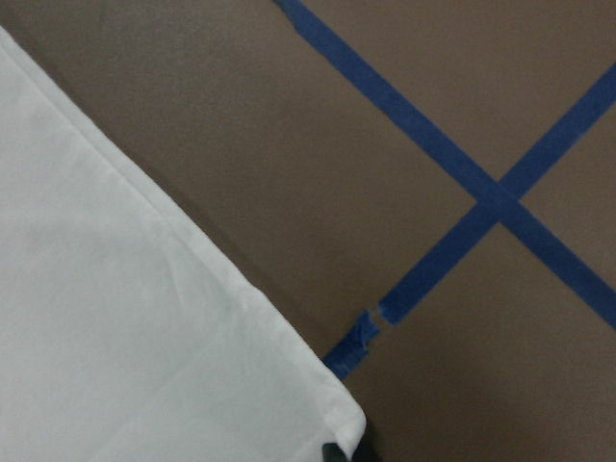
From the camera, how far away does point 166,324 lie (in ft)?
0.536

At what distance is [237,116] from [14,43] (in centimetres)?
9.8

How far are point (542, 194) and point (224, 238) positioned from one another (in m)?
0.118

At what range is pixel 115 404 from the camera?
16.1cm

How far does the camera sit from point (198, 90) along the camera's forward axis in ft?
0.576

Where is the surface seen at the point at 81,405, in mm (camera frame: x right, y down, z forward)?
(-83, 64, 162)

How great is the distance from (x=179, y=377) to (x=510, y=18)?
0.184 m

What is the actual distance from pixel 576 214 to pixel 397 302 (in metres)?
0.072

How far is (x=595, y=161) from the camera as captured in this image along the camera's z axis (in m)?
0.162

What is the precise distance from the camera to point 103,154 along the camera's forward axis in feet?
0.566

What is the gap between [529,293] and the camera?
15.8 cm

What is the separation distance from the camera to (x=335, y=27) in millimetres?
175

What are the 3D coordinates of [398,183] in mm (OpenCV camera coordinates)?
(33, -17, 166)

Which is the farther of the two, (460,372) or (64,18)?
(64,18)

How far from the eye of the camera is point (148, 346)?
163 mm

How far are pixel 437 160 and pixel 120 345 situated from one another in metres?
0.135

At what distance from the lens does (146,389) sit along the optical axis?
0.161 metres

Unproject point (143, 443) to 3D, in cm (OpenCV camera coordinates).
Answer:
(-5.9, 7.7, 15.9)

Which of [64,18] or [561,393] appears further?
[64,18]

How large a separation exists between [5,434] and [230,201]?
0.119 metres
